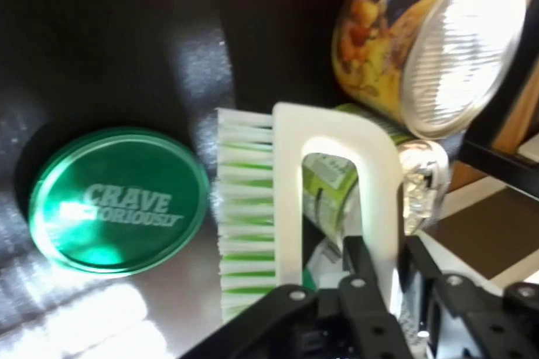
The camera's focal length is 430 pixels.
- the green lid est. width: 8.6 cm.
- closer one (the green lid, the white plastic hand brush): The white plastic hand brush.
